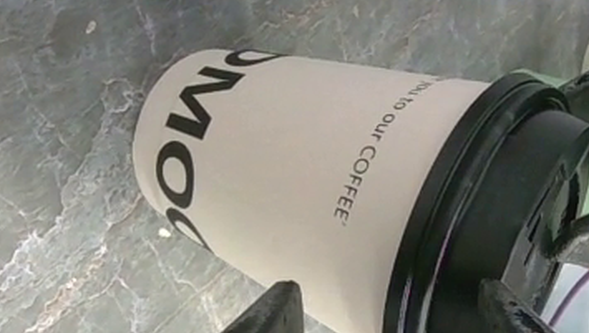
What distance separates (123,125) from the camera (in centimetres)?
22.6

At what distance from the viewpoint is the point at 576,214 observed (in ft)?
0.625

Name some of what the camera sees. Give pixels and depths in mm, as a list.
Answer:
- cup (297, 188): 188 mm

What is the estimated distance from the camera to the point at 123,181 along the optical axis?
23.2 cm

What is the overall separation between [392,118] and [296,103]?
0.031m

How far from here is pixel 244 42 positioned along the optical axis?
254 mm

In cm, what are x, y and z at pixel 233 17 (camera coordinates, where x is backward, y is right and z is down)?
(-24.7, -1.9, -4.9)

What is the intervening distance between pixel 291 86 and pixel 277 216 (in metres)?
0.038

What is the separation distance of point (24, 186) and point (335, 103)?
88mm

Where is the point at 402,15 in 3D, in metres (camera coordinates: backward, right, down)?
(-0.322, 0.049, -0.067)

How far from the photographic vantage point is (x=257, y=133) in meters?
0.201

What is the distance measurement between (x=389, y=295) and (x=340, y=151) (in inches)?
1.53

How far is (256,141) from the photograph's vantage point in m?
0.200

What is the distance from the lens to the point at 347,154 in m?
0.180

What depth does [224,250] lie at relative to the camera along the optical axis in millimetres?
217

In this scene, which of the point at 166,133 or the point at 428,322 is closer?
the point at 428,322

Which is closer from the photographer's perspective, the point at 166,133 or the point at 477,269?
the point at 477,269

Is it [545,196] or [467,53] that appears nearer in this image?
[545,196]
